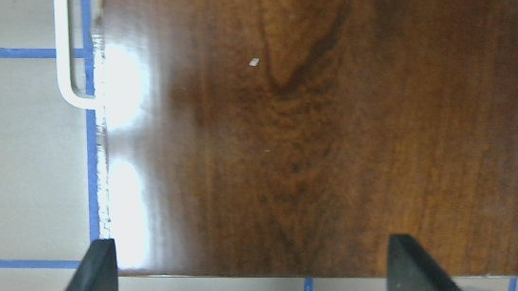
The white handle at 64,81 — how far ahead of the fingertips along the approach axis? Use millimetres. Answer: I'd say 148 millimetres.
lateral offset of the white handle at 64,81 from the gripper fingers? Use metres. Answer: Best guess: 0.12 metres left.
